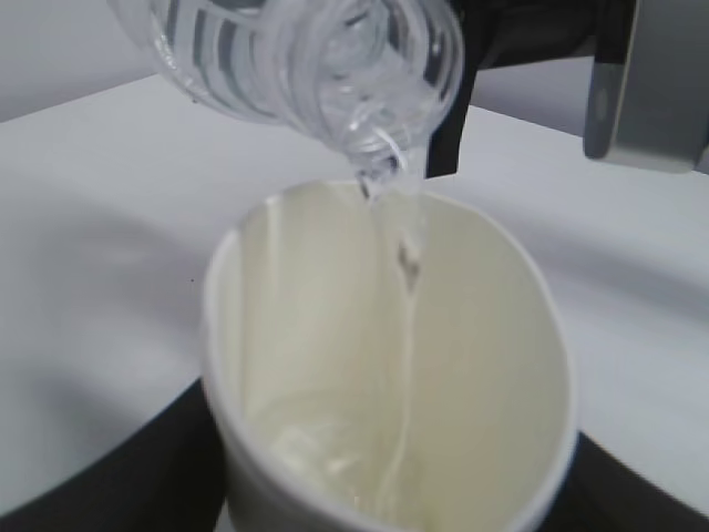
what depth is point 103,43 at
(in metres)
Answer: Around 0.479 metres.
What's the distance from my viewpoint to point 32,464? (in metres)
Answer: Around 0.198 metres.
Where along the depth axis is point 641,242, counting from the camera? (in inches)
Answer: Around 16.4 inches.
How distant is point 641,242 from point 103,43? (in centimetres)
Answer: Around 47.4 centimetres.
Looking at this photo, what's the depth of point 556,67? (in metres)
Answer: Around 0.611 metres.
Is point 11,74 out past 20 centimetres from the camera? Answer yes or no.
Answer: Yes.
